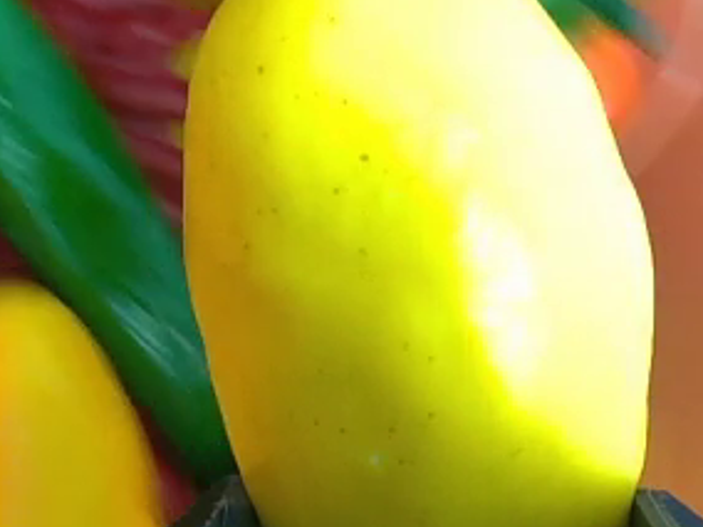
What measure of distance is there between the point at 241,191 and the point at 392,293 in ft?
0.064

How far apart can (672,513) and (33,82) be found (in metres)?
0.143

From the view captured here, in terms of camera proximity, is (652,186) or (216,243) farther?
(652,186)

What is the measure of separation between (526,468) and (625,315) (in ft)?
0.075

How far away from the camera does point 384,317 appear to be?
0.105 m

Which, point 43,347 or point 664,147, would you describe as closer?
point 43,347

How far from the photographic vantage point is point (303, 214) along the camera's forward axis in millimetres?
105

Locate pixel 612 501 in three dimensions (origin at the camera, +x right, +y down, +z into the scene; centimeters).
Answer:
(3.4, 3.1, 12.2)

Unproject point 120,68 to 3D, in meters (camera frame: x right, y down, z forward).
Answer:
(-0.050, -0.042, 0.227)

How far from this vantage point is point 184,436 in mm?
203

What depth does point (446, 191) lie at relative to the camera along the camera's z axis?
103mm

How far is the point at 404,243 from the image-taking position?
0.339 ft

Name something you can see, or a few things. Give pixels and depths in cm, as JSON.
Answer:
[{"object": "yellow toy fruit", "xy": [422, 288], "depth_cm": 10.4}]

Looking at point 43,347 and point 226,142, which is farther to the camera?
point 43,347

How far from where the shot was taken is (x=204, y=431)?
203 mm

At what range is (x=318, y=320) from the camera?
0.107 m

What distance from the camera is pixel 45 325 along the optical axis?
0.621 ft
